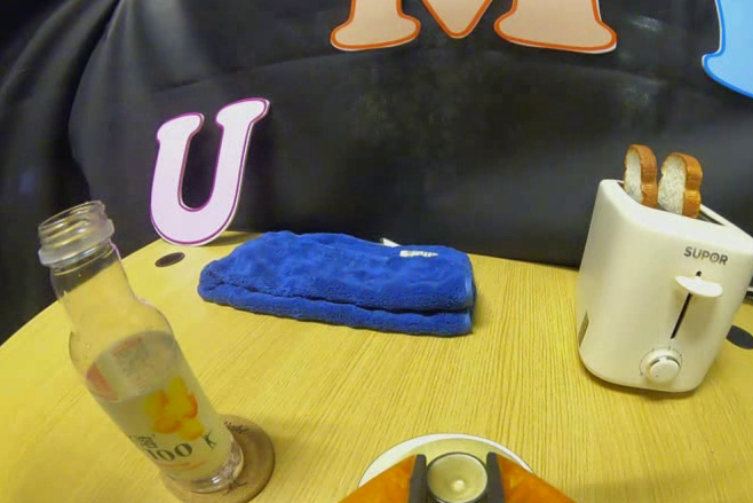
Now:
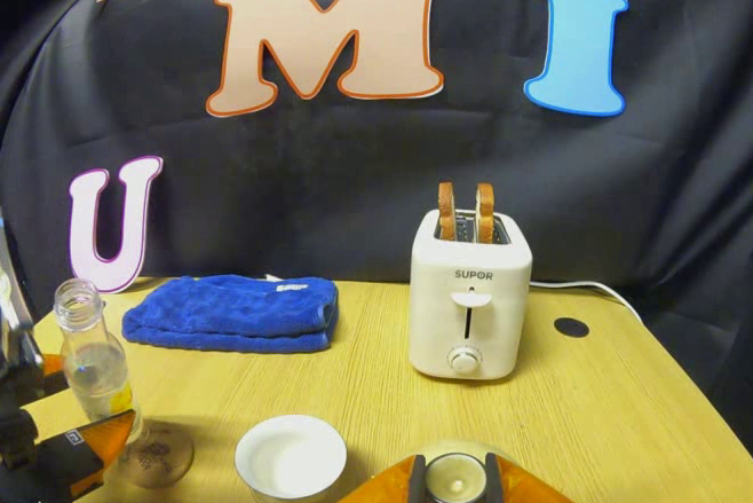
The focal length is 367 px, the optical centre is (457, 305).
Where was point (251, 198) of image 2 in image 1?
[378, 148]
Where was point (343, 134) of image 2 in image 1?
[495, 84]
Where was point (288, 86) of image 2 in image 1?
[434, 22]
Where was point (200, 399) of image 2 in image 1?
[294, 384]
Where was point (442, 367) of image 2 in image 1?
[629, 372]
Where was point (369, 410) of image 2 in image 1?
[530, 420]
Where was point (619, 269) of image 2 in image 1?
out of view
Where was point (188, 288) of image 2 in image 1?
[288, 243]
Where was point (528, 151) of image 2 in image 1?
[704, 131]
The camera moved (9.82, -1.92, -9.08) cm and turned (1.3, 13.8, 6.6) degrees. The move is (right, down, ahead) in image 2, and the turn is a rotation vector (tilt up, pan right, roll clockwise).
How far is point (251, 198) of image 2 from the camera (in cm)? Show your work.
Match in image 1: (378, 148)
Lens distortion: too large to triangulate
Depth ≈ 53.6 cm
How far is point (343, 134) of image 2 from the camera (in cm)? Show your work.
Match in image 1: (495, 84)
Lens distortion: too large to triangulate
Depth ≈ 49.6 cm
